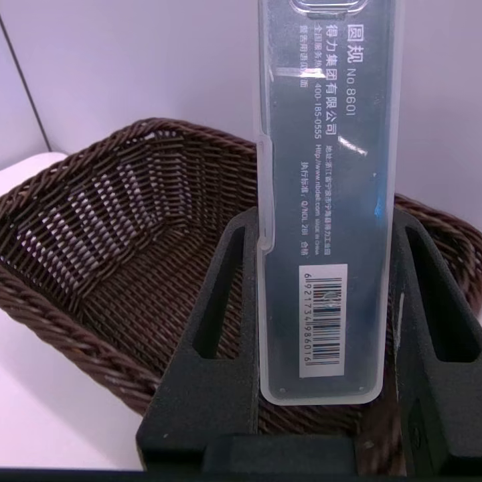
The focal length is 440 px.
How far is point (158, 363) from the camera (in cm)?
31.2
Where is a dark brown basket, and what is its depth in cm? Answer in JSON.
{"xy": [49, 220], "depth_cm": 32.2}
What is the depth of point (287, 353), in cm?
11.4
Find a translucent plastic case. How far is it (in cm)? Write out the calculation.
Pixel: (328, 200)
Edges: (259, 202), (393, 203)
Size in the image = √((393 - 259)² + (203 - 202)²) = 134 px
Real size ≈ 3.2 cm
Depth = focal length · real size / size in the image = 440 · 3.2 / 134 = 10.5 cm
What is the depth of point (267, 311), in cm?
11.0
